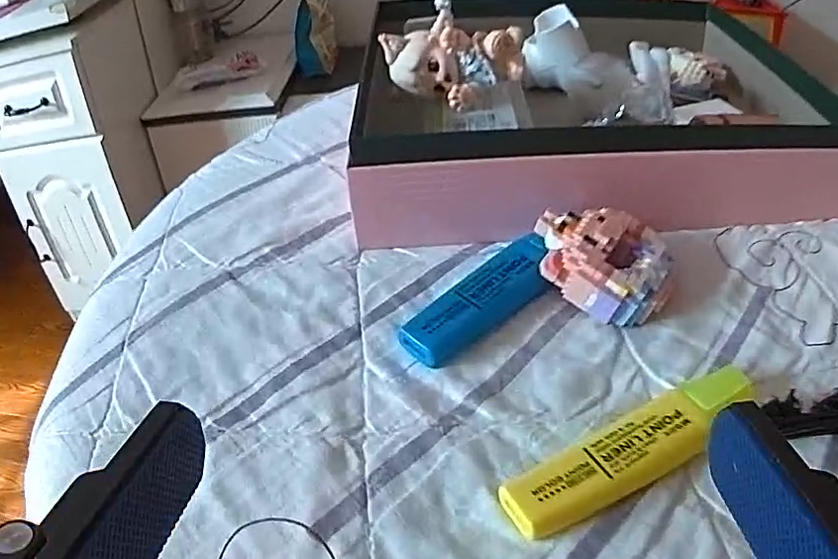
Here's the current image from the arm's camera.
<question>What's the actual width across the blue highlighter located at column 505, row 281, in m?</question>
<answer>Around 0.024 m.</answer>
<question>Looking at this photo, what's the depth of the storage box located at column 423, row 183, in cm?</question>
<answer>Around 27.0 cm.</answer>
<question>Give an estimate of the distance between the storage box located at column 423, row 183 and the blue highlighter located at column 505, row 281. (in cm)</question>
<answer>Around 5.8 cm.</answer>
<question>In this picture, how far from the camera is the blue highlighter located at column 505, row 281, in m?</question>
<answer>Around 0.249 m.</answer>
